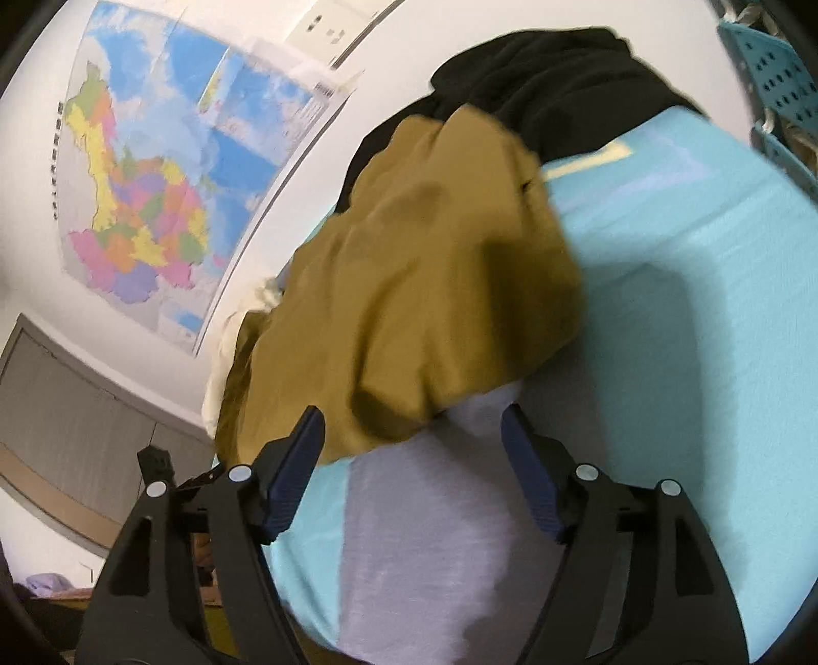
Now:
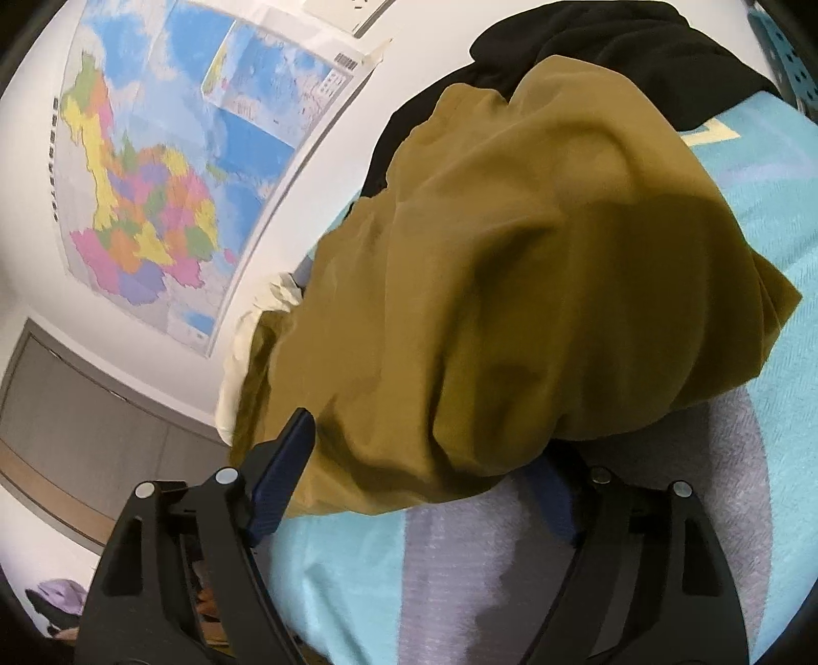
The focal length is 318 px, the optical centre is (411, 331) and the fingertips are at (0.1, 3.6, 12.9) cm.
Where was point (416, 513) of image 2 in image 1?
[356, 464]
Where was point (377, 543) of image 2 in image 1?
[328, 494]
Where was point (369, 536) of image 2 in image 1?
[324, 489]
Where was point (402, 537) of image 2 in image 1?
[346, 485]
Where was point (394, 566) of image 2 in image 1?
[339, 510]
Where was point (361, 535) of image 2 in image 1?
[319, 491]
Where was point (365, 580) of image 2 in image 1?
[319, 528]
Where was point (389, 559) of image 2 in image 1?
[336, 505]
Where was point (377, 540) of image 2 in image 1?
[328, 491]
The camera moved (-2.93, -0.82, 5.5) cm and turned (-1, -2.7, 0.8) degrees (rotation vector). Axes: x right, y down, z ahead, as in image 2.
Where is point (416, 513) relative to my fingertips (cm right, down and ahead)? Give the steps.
Same point in image 1: (356, 464)
Lens distortion: too large to triangulate
Depth ≈ 14.7 cm
Right of the camera ≈ 0.3 cm
Down from the camera ≈ 9.5 cm
From the fingertips = (right, down, depth) − fingertips = (0.3, 9.5, 14.7) − (0.1, 3.6, 12.9) = (0.2, 5.9, 1.8) cm
Between the fingers? no
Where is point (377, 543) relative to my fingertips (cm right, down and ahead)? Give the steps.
Same point in image 1: (328, 494)
Lens distortion: too large to triangulate
Depth ≈ 15.8 cm
Right of the camera ≈ -2.0 cm
Down from the camera ≈ 12.6 cm
From the fingertips = (right, down, depth) − fingertips = (-2.0, 12.6, 15.8) − (0.1, 3.6, 12.9) = (-2.1, 9.0, 2.9) cm
Between the fingers? no
